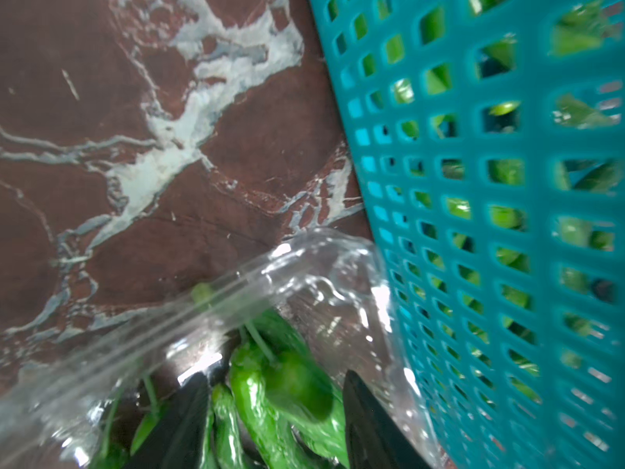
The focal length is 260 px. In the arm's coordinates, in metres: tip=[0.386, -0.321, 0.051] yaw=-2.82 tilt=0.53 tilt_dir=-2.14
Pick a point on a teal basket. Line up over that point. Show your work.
Teal basket: pixel (491, 96)
Going straight down, the gripper lands at: (254, 350)
Offset right in the image ≈ 0.031 m
Offset up in the image ≈ 0.083 m
Image right, in the arm's axes = (cos(yaw), sin(yaw)) = (cos(-2.82), sin(-2.82)) = (-0.949, -0.316)
Image up, in the arm's axes = (-sin(yaw), cos(yaw)) = (0.316, -0.949)
Move = offset right * image right + offset up * image up = 0.031 * (-0.949, -0.316) + 0.083 * (0.316, -0.949) = (-0.003, -0.089) m
Goal = tip + move = (0.386, -0.321) + (-0.003, -0.089) = (0.383, -0.410) m
Length of the move = sqrt((-0.003)^2 + (-0.089)^2) = 0.089 m
Already lined up (within 0.02 m)? 0.089 >= 0.02, so no
